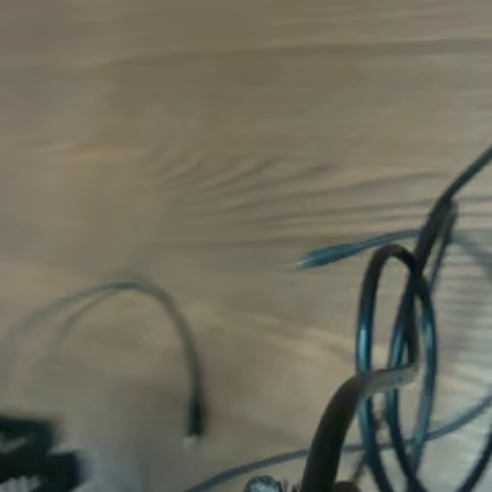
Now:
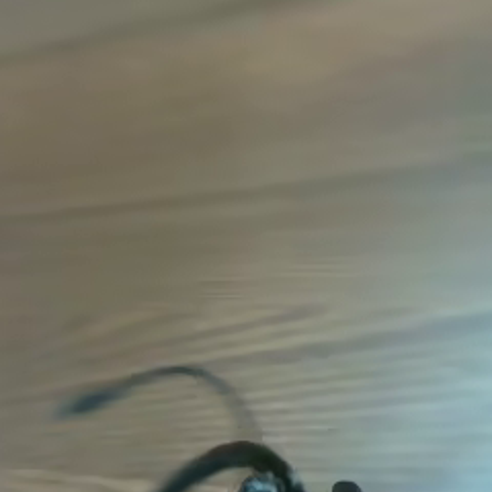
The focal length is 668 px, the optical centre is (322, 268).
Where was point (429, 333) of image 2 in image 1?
out of view
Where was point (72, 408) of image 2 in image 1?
[312, 263]
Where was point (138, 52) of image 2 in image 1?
out of view
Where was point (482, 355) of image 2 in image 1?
out of view
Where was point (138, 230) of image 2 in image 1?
[397, 73]
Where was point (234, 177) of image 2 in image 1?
out of view
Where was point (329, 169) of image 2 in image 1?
out of view
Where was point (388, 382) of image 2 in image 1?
out of view
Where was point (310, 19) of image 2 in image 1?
out of view
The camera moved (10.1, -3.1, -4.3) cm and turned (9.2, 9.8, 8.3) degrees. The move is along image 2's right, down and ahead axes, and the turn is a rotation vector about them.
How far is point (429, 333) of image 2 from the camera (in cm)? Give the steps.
Same point in image 1: out of view, so can't triangulate
Estimated depth ≈ 41.7 cm
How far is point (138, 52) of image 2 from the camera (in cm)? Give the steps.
Same point in image 1: out of view, so can't triangulate
Estimated depth ≈ 57.0 cm
